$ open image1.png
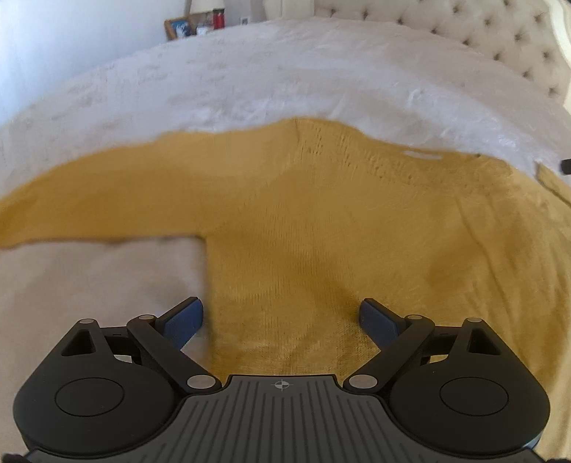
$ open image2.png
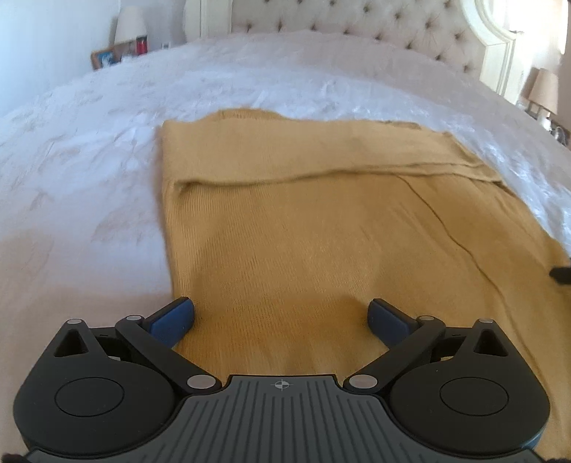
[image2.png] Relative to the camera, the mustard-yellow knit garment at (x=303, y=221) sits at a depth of 0.18 m.
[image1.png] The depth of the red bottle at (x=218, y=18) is 1.04 m.
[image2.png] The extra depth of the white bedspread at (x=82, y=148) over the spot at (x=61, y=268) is 0.11 m.
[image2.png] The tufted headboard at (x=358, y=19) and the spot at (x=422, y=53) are 0.36 m apart.
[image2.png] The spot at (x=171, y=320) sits 0.11 m from the camera.
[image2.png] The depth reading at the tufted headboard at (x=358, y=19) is 1.00 m.
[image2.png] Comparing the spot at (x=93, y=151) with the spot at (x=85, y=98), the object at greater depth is the spot at (x=85, y=98).
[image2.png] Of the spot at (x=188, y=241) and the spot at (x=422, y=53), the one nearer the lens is the spot at (x=188, y=241).
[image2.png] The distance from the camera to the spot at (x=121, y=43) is 1.06 m.
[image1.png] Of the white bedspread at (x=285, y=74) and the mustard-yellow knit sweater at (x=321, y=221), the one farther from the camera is the white bedspread.
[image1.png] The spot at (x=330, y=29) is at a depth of 0.81 m.
